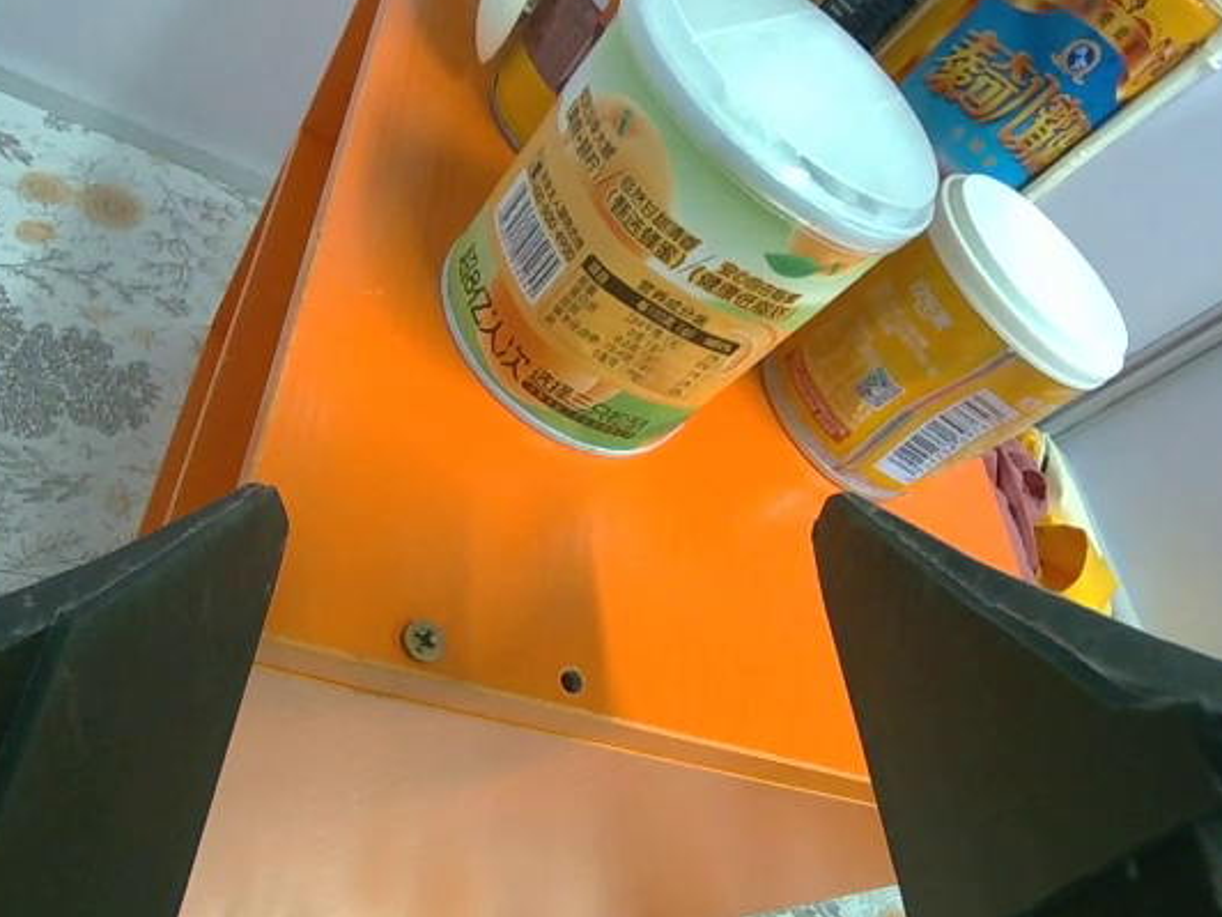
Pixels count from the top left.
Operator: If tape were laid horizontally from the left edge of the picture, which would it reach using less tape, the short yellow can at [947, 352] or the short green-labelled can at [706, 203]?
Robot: the short green-labelled can
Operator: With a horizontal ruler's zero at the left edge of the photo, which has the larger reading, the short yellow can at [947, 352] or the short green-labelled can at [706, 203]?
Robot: the short yellow can
